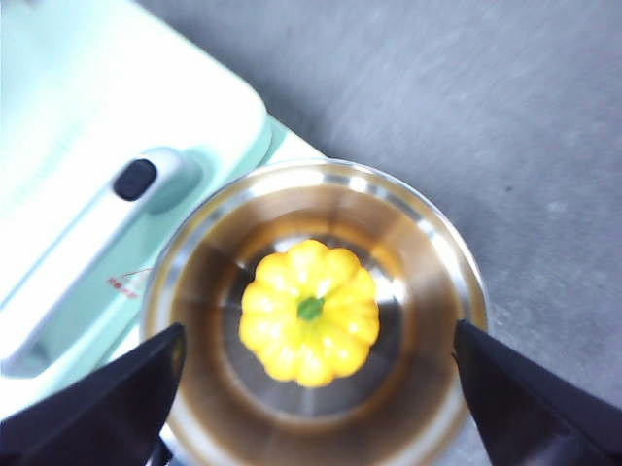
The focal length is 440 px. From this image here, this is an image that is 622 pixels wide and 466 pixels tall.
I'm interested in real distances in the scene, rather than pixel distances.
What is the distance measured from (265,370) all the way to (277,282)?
0.05 meters

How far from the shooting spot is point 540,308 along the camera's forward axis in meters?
0.34

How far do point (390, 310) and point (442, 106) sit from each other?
0.20 metres

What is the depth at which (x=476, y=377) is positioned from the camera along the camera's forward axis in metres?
0.11

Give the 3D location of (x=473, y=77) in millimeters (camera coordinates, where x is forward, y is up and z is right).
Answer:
(374, 132, 131)

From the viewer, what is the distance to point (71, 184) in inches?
9.98

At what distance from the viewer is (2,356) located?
205mm

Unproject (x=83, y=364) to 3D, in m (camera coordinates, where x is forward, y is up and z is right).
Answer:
(0.248, -0.075, -0.133)

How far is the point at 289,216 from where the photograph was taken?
23.0 centimetres

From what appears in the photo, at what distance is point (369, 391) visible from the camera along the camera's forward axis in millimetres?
234

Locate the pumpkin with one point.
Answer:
(310,313)

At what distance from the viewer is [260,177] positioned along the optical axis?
0.648 feet

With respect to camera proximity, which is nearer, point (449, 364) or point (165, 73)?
point (449, 364)

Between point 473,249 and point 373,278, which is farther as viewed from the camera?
point 473,249

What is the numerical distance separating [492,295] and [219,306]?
0.704 feet

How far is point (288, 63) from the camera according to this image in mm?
369

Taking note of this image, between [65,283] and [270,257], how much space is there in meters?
0.10

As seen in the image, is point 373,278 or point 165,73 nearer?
point 373,278
